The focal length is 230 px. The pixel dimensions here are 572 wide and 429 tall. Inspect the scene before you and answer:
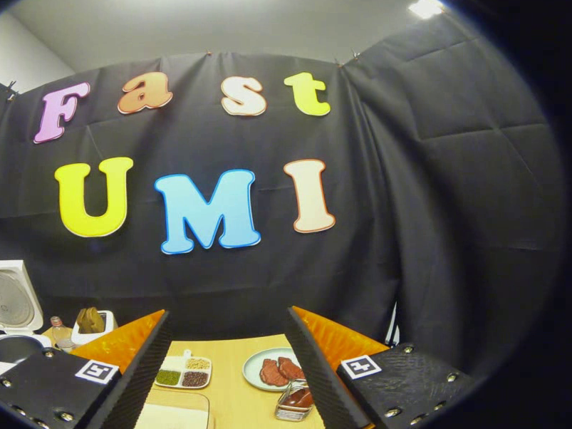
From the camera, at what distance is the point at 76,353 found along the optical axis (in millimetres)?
51

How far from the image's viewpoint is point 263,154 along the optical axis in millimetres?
851

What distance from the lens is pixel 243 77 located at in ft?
2.821

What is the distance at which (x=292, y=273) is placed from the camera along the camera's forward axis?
85.1cm

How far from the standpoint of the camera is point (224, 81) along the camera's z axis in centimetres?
82.3

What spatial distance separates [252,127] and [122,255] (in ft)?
2.427

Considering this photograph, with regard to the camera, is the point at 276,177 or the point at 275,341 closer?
the point at 275,341

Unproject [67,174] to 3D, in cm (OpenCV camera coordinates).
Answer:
(-78.8, -18.2, 55.0)

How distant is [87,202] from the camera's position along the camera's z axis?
0.591 meters

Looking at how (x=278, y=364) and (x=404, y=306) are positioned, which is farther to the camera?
(x=404, y=306)

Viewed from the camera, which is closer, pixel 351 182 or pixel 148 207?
pixel 148 207

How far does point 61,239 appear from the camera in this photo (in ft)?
1.775

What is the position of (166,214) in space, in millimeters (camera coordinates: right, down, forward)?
(-405, -2, 710)

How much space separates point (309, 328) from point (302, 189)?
0.796 meters

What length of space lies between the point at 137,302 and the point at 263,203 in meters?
0.631

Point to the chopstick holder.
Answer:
[290,410]

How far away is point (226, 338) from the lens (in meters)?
0.752

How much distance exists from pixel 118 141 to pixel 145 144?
0.114m
